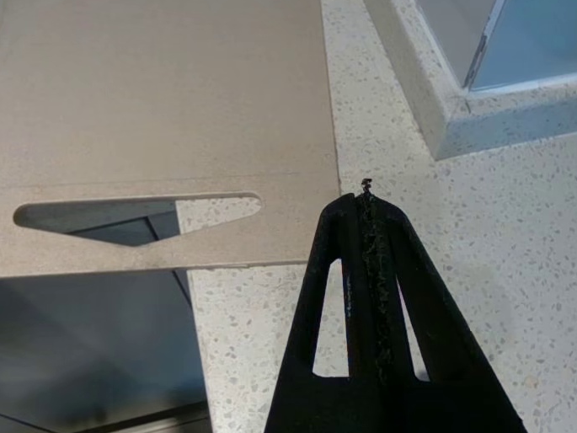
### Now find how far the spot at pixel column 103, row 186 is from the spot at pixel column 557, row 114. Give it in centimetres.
About 29.9 centimetres apart.

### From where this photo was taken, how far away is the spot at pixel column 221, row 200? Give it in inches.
Estimated at 13.8 inches.

